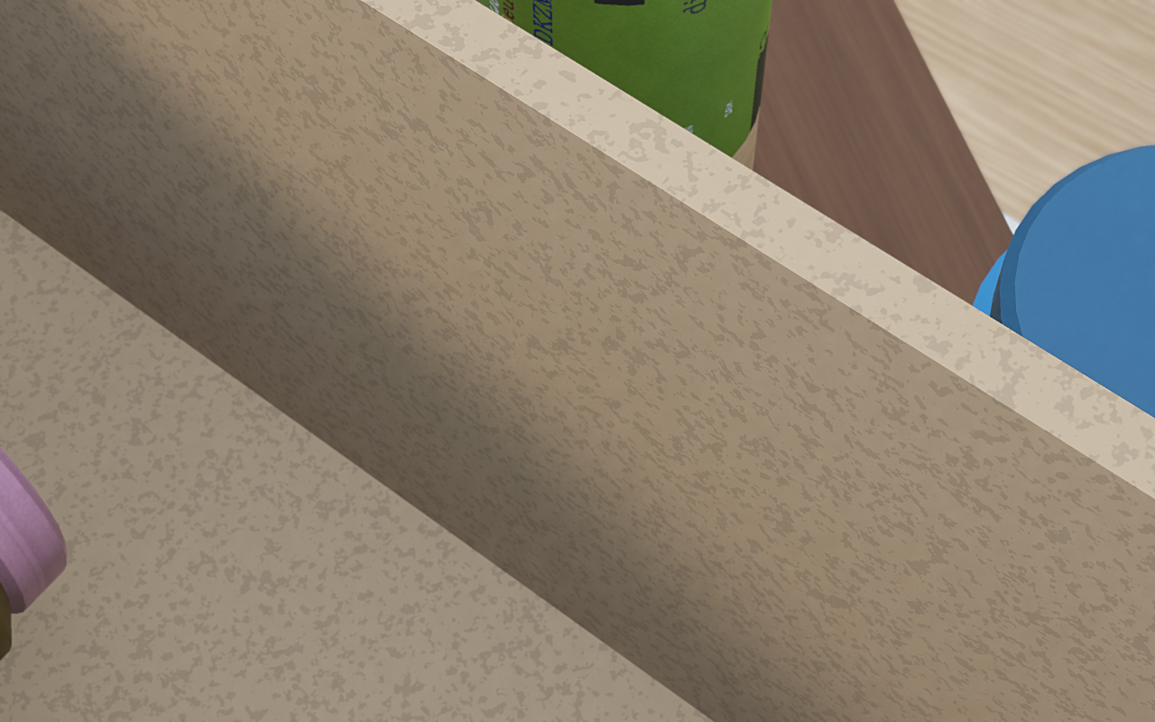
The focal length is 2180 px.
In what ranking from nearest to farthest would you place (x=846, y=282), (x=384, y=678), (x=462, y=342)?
(x=846, y=282) → (x=462, y=342) → (x=384, y=678)

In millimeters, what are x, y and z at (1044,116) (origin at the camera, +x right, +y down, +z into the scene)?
(346, -181, 1618)

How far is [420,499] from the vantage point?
451 millimetres

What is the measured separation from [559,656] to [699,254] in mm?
159

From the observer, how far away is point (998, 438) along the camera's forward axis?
285 mm

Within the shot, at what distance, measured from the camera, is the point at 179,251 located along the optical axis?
0.44 m

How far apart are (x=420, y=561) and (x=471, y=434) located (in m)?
0.05

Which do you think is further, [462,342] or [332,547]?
[332,547]

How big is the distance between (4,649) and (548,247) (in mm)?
145

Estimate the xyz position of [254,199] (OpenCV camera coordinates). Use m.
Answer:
(-0.058, -0.029, 0.392)

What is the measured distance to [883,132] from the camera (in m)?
0.51

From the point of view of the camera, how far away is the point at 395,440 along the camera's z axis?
436 mm

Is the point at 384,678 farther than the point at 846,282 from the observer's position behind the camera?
Yes

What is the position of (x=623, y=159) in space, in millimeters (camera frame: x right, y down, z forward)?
(6, -27, 298)

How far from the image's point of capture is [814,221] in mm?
292

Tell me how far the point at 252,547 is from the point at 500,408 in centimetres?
9.0

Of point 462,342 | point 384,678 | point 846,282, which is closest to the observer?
point 846,282

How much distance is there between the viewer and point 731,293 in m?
0.30

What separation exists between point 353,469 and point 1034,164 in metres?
1.21

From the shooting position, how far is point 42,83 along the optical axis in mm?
420

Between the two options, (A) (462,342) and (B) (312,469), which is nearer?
(A) (462,342)

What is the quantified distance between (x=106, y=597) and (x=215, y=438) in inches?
1.64

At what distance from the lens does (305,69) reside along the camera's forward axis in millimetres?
340
